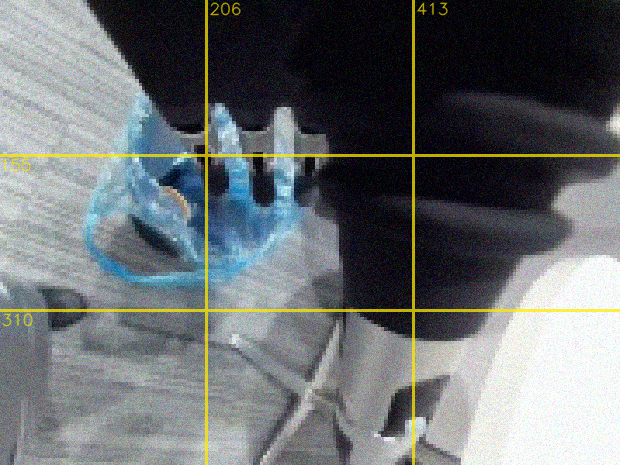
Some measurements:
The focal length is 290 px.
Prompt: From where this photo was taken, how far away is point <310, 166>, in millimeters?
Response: 146 millimetres

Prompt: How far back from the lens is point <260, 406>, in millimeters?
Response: 649 millimetres

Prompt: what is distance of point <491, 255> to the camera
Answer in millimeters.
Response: 59 millimetres

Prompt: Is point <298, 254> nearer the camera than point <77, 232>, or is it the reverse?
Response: point <77, 232>

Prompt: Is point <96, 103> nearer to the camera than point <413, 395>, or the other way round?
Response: point <413, 395>

